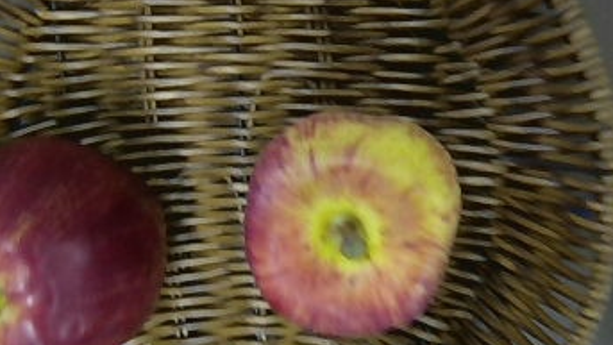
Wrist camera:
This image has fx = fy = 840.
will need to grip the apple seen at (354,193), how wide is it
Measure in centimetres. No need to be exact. It's about 6 centimetres across.
